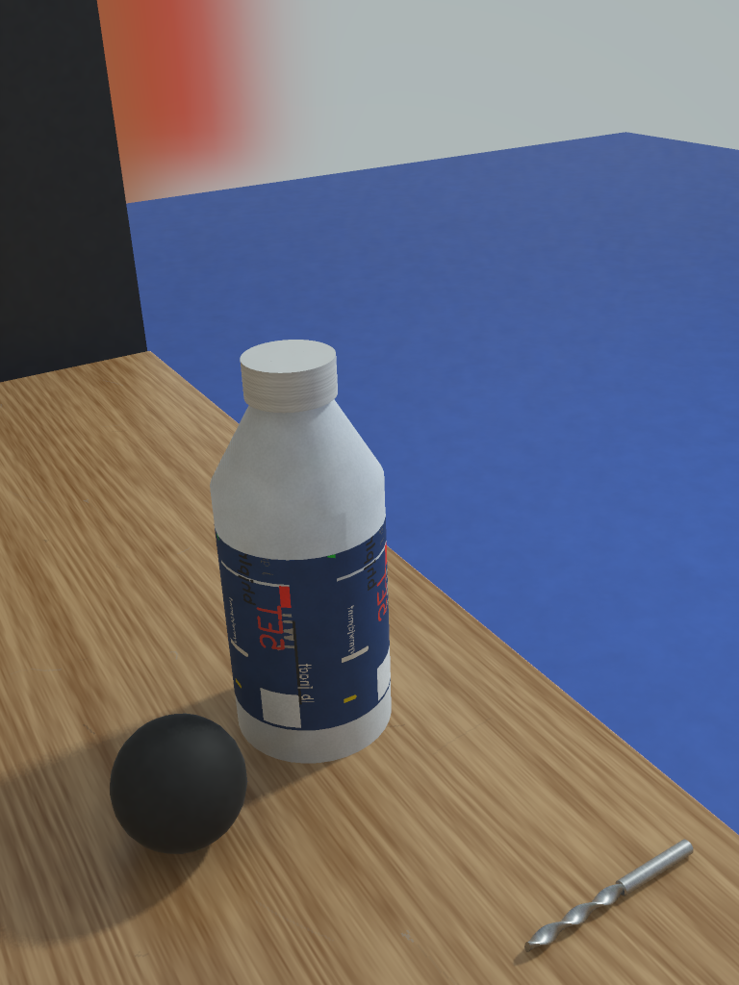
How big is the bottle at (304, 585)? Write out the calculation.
True size ≈ 14.7 cm
Edges: (286, 339), (318, 761)
Size in pixels = √((318 − 286)² + (761 − 339)²) = 423 px
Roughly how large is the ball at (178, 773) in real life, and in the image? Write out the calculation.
True size ≈ 4.1 cm
Edges: (178, 714), (178, 853)
Size in pixels = 853 − 714 = 139 px
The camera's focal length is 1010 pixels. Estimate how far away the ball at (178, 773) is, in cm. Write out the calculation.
Depth = focal length × true size ÷ size in pixels = 1010 × 4.1 ÷ 139 = 29.8 cm
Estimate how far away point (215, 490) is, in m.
0.33
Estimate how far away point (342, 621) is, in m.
0.33
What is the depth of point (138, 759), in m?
0.30
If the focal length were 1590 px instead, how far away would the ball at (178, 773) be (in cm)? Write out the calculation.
Depth = focal length × true size ÷ size in pixels = 1590 × 4.1 ÷ 139 = 46.9 cm
